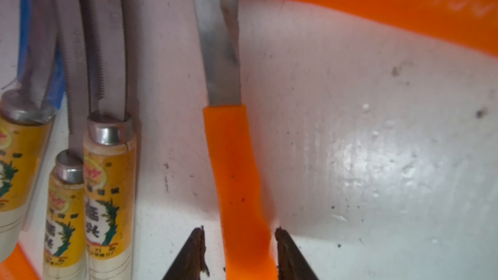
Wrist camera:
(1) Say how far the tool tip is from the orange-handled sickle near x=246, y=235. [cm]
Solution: 1.1 centimetres
